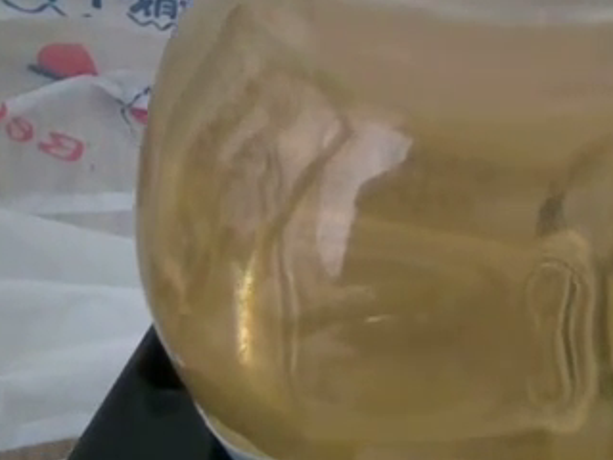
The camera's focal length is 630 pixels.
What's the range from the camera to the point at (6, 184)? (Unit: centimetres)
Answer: 25.4
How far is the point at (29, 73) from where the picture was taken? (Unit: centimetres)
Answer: 28.8
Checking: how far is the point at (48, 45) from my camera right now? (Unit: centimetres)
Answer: 29.4
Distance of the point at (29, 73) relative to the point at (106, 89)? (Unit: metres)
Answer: 0.032
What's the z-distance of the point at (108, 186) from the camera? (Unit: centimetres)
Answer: 27.9
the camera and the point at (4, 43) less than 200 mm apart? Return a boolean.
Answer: false
